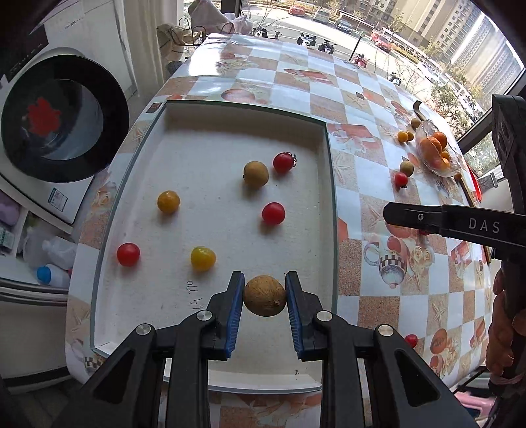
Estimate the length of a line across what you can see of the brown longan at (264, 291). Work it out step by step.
Physical size ≈ 2.4 cm
Edges: (264, 274), (264, 317)
Size in pixels = 317 - 274 = 43 px
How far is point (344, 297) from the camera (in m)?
0.193
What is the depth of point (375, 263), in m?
0.212
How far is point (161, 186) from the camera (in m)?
0.199
